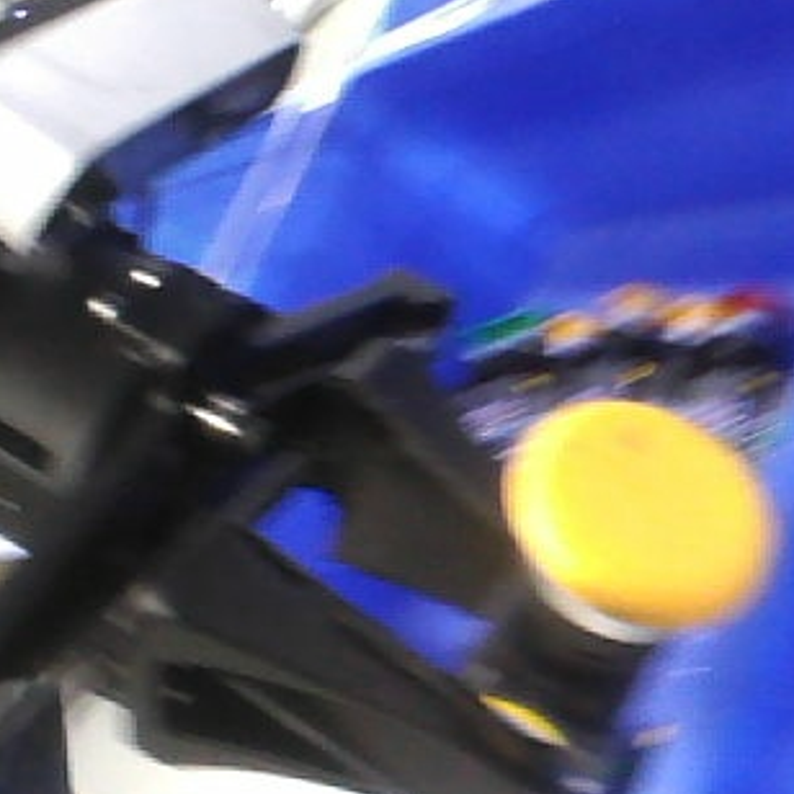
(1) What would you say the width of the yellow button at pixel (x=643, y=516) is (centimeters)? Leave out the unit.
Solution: 3.9
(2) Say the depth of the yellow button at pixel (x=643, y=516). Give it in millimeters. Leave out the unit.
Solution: 179
